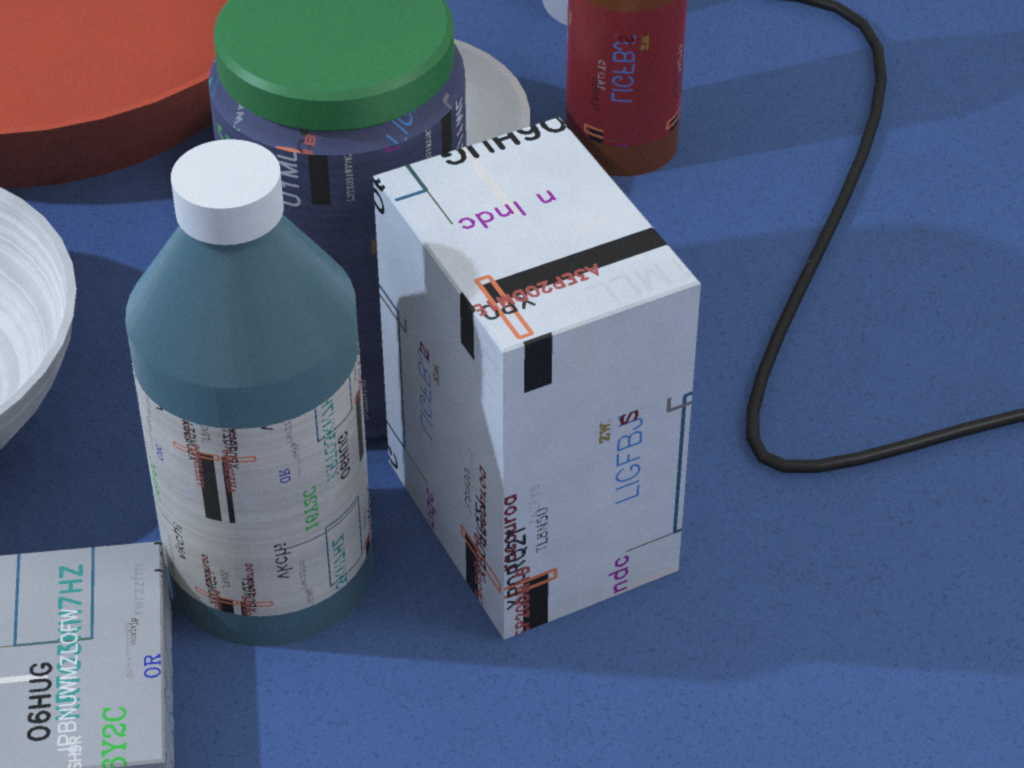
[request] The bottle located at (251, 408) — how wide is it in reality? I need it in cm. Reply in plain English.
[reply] Looks like 6.5 cm.
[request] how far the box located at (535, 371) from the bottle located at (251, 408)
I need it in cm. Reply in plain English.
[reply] Roughly 8.1 cm.
